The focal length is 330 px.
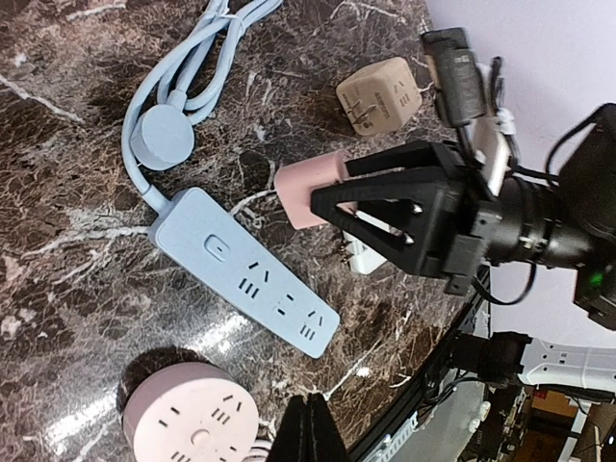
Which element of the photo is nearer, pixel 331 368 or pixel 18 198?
pixel 18 198

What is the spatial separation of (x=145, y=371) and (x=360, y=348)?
232mm

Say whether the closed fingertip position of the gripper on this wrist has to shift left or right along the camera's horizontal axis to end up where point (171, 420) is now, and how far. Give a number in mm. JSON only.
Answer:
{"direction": "left", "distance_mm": 87}

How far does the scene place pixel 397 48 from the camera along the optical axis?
14.40 inches

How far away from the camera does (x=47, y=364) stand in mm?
154

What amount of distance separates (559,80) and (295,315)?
0.536 meters

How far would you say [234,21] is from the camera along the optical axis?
191 millimetres

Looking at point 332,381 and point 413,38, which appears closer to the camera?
point 332,381

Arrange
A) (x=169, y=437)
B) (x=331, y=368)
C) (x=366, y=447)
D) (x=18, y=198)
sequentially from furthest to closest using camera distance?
(x=366, y=447), (x=331, y=368), (x=169, y=437), (x=18, y=198)

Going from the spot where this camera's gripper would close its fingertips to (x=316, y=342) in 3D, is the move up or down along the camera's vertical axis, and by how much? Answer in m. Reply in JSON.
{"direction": "down", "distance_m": 0.037}

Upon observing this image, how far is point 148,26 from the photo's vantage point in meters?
0.180

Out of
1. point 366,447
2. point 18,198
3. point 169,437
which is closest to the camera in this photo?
point 18,198

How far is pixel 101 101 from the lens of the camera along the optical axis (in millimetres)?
169

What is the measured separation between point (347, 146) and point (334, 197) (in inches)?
5.40

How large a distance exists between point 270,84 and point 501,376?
0.493 metres

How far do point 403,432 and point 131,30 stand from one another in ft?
1.957

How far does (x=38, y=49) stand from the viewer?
0.446 feet

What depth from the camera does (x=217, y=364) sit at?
23.6 cm

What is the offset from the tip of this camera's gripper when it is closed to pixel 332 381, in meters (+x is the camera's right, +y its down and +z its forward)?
(0.032, 0.103, 0.230)

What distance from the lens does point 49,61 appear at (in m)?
0.142

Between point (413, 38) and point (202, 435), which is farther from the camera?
point (413, 38)

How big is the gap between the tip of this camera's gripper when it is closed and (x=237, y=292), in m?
0.129

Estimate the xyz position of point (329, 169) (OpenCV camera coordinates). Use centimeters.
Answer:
(1.8, -3.7, 19.6)

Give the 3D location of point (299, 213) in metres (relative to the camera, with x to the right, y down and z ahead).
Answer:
(0.000, -0.012, 0.217)

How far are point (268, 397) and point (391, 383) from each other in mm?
208

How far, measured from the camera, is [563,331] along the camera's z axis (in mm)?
537

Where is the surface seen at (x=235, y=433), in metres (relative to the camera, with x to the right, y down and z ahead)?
(-0.049, 0.152, 0.214)
